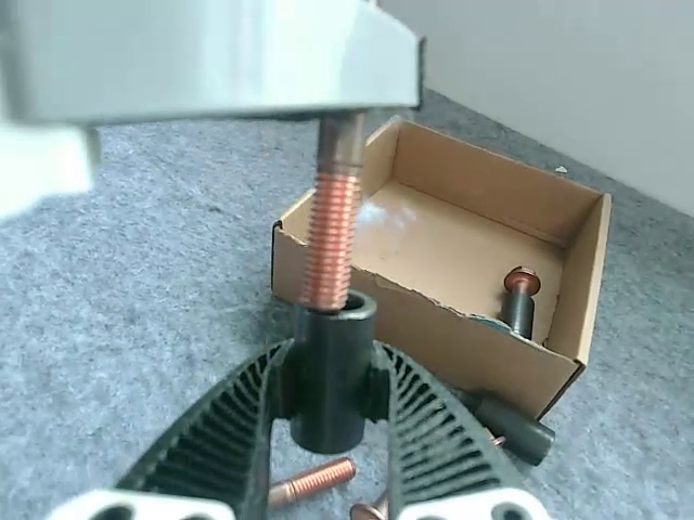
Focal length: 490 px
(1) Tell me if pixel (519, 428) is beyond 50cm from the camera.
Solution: no
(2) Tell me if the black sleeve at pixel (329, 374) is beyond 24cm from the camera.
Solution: no
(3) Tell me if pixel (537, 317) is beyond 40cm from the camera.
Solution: no
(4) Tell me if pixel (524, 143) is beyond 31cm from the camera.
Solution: yes
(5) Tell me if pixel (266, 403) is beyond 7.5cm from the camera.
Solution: yes
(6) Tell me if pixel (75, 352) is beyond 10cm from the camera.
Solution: yes
